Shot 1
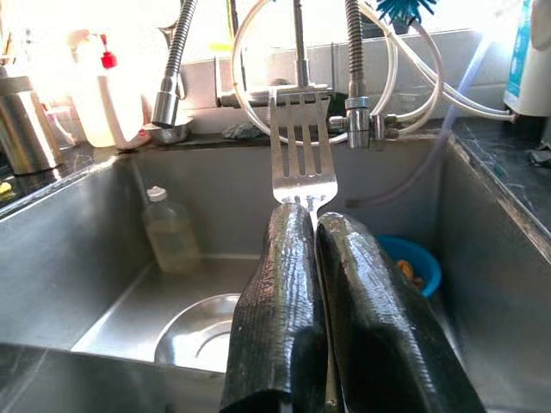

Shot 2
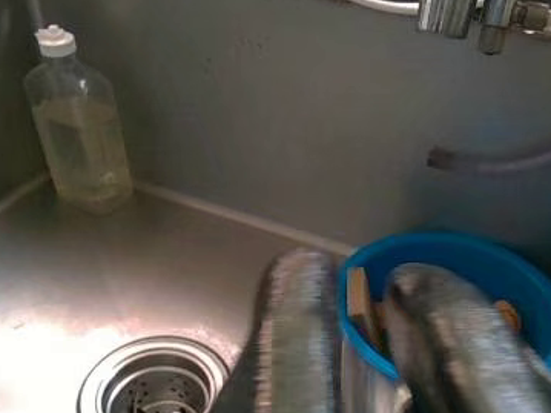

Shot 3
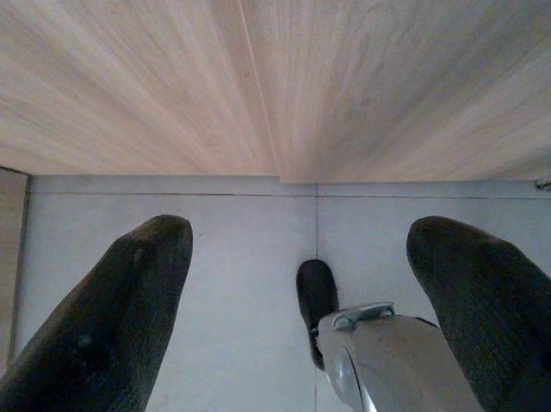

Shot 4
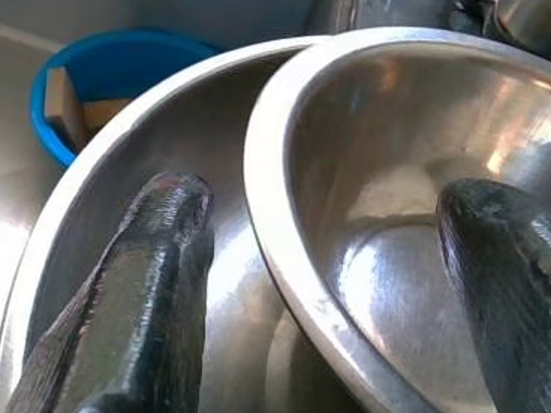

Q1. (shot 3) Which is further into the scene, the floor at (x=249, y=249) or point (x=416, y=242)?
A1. the floor at (x=249, y=249)

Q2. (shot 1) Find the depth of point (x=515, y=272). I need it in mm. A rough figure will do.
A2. 256 millimetres

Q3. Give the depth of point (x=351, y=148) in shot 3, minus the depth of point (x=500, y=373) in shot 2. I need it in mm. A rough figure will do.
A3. 367 millimetres

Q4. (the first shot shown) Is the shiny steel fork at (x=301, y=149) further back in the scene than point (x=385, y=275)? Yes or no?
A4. yes

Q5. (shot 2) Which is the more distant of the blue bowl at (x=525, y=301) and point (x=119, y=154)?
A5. point (x=119, y=154)

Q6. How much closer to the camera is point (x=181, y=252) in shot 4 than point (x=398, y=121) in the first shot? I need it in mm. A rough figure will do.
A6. 272 millimetres

